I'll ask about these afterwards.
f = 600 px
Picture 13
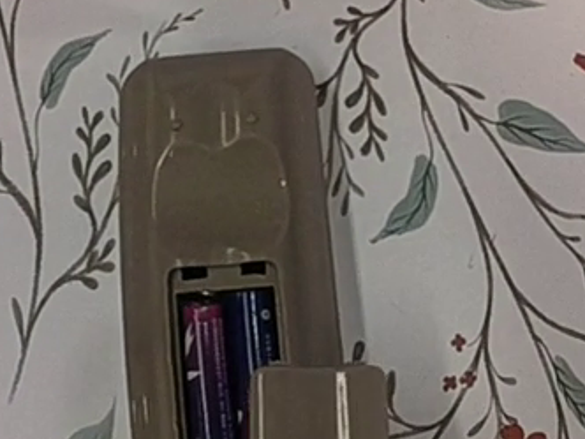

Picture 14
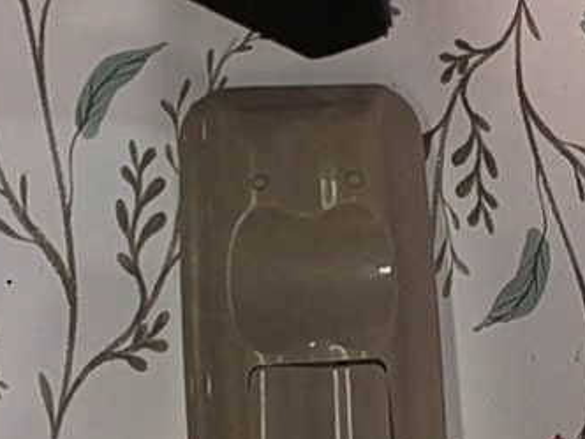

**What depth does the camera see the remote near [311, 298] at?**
Roughly 10.3 cm.

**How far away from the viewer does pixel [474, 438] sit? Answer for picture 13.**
The camera is 14.0 cm from pixel [474, 438].

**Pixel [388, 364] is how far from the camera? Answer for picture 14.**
I'd estimate 10.2 cm.

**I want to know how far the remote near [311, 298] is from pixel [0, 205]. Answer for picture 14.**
Estimated: 7.6 cm.

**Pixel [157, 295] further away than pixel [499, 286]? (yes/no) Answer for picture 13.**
no

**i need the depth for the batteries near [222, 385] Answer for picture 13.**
It's 12.4 cm away.

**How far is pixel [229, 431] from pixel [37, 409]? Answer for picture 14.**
Close to 4.9 cm.

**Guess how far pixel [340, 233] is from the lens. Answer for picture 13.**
15.2 cm, roughly.

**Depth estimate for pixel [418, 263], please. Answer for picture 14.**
Around 11.1 cm.

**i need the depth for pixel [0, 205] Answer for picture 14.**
About 12.7 cm.

